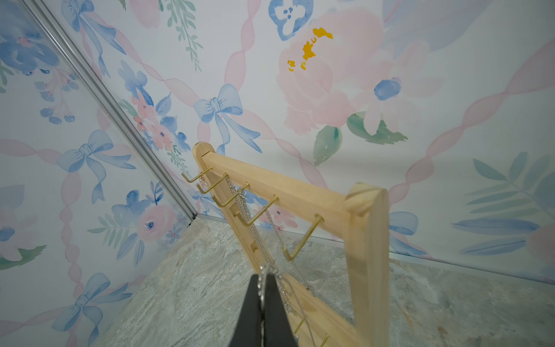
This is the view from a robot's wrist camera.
Tell me the distance from the viewpoint to the point at (x=261, y=103).
(A) 79.5 cm
(B) 17.9 cm
(C) 37.7 cm
(D) 8.5 cm
Answer: C
distance the point at (x=469, y=64) and the point at (x=487, y=62)
Measure in cm.
Answer: 1.5 cm
Compute the norm of the vector from the point at (x=68, y=134) to the point at (x=261, y=103).
(A) 23.1 cm
(B) 57.0 cm
(C) 89.6 cm
(D) 36.3 cm
Answer: B
Say the depth of the point at (x=469, y=64).
(A) 15.3 cm
(B) 22.0 cm
Answer: B
Report the point-to-point distance between the point at (x=196, y=55) and the point at (x=221, y=36).
(A) 13.0 cm
(B) 7.6 cm
Answer: B
How far does the camera sit from the point at (x=221, y=36)?
(A) 33.7 cm
(B) 19.0 cm
Answer: A
